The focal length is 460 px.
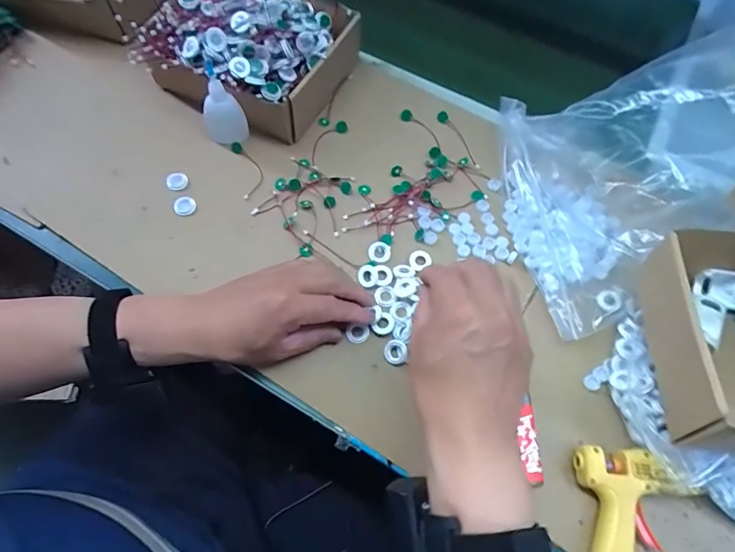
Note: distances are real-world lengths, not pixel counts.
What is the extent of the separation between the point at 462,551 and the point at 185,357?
0.864ft

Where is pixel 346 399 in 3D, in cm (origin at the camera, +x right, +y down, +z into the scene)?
(-1.9, 11.5, 42.6)

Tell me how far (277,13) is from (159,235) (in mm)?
282

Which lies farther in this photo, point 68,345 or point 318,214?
point 318,214

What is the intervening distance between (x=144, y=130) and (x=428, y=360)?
520mm

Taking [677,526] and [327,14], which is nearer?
[677,526]

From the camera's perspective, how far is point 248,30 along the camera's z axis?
0.497m

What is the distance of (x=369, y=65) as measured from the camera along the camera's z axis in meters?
0.620

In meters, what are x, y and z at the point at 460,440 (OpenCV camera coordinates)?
(0.059, 0.103, 0.286)

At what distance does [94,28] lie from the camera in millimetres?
591

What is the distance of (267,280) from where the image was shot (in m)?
0.404

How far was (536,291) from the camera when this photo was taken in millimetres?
476

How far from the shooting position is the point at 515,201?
0.521m

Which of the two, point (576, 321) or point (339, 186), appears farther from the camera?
point (339, 186)

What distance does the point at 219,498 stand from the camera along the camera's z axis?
1.662 feet

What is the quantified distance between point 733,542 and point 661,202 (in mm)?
325

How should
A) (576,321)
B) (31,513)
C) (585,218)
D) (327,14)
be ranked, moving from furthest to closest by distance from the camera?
1. (327,14)
2. (585,218)
3. (576,321)
4. (31,513)

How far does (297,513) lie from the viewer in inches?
20.42

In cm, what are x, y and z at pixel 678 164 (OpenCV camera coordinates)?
(34.0, -12.2, 49.8)

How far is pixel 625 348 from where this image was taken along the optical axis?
43.3 cm

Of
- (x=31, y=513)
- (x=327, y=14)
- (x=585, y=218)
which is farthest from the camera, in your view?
(x=327, y=14)

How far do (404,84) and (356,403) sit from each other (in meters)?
0.419

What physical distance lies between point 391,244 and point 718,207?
340mm
